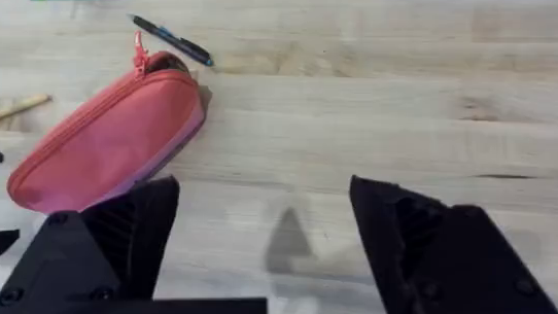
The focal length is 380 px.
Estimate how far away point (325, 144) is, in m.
0.421
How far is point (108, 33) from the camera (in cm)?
51.4
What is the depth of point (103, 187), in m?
0.406
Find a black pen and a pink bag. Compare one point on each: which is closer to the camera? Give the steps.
Black pen: at (180, 43), depth ~ 47.9 cm
Pink bag: at (114, 142), depth ~ 38.7 cm
Comparison: 38.7 < 47.9
Closer: pink bag
